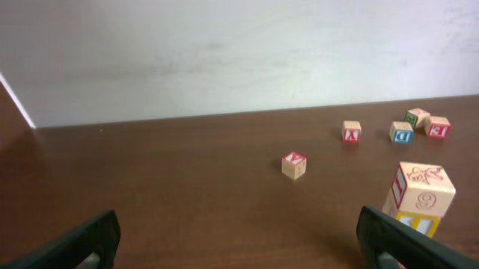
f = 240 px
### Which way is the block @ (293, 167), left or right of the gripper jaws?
The answer is right.

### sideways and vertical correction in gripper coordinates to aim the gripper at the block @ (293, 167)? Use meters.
It's 0.088 m to the right and 0.152 m down in the gripper's frame.

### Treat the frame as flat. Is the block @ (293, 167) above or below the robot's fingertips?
The block @ (293, 167) appears above the robot's fingertips in the frame.

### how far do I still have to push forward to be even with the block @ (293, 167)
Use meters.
0.265 m from the fingertips.

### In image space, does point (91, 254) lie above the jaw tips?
No.

